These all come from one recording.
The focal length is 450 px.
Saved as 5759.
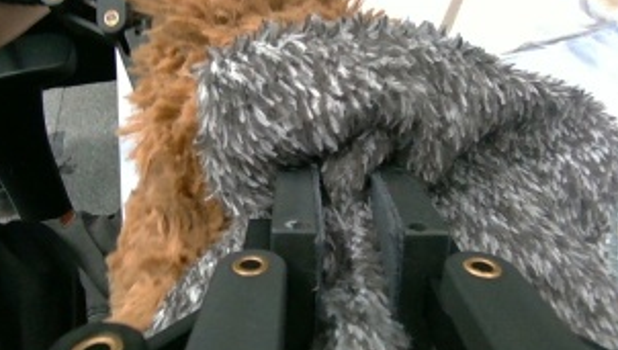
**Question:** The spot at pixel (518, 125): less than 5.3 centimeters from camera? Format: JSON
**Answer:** {"answer": false}

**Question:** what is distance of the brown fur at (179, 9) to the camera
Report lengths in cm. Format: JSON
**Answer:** {"answer_cm": 13.5}

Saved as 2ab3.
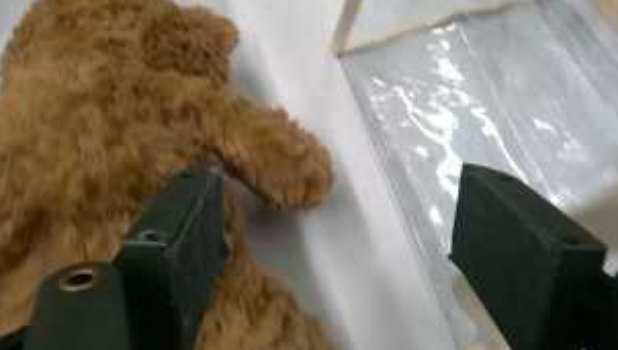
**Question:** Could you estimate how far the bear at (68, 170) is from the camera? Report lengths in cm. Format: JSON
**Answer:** {"answer_cm": 16.4}

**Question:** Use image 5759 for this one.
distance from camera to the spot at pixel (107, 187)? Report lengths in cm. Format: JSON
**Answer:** {"answer_cm": 133.0}

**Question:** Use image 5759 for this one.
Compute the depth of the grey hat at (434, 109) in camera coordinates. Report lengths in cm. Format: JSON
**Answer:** {"answer_cm": 9.8}

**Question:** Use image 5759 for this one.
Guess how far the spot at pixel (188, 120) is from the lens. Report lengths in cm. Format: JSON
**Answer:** {"answer_cm": 11.8}

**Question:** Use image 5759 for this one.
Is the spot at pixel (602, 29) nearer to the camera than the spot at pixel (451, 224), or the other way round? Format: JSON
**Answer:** {"answer": "spot at pixel (451, 224)"}

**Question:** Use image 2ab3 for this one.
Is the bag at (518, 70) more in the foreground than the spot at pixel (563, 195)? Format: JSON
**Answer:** {"answer": false}

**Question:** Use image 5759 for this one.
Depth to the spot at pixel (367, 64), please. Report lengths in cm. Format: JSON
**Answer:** {"answer_cm": 9.7}

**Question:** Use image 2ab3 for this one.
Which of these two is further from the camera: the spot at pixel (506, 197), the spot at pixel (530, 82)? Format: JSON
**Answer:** {"answer": "spot at pixel (530, 82)"}

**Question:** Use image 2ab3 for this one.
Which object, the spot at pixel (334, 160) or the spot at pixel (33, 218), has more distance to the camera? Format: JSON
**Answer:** {"answer": "spot at pixel (334, 160)"}

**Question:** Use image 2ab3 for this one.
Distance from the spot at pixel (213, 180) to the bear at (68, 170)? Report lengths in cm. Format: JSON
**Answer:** {"answer_cm": 9.9}

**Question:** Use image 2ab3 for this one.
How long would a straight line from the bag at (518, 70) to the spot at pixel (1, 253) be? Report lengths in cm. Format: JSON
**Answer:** {"answer_cm": 34.6}

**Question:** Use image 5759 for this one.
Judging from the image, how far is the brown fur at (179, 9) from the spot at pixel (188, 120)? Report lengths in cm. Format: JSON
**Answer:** {"answer_cm": 4.1}

